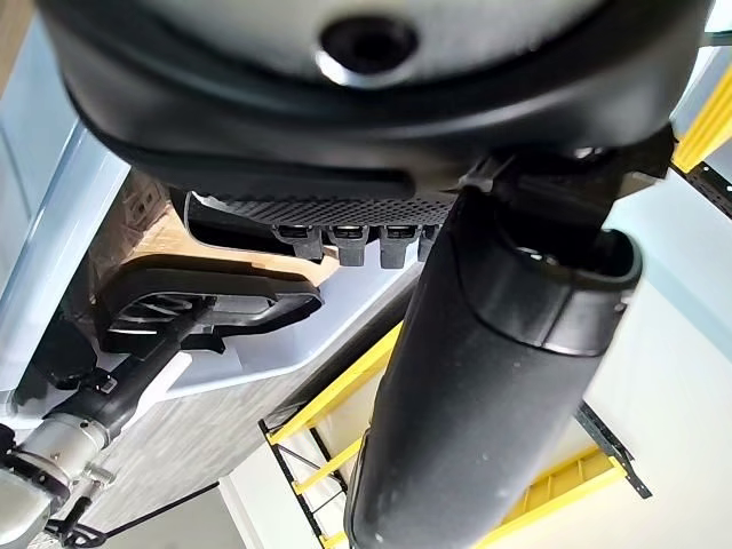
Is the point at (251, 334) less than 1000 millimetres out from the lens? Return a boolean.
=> True
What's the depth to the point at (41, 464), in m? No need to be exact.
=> 0.26 metres
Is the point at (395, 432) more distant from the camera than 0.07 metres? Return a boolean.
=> True
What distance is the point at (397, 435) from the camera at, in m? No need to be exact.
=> 0.08 metres
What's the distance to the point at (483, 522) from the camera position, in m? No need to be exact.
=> 0.09 metres
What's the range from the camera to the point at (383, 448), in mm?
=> 89 millimetres
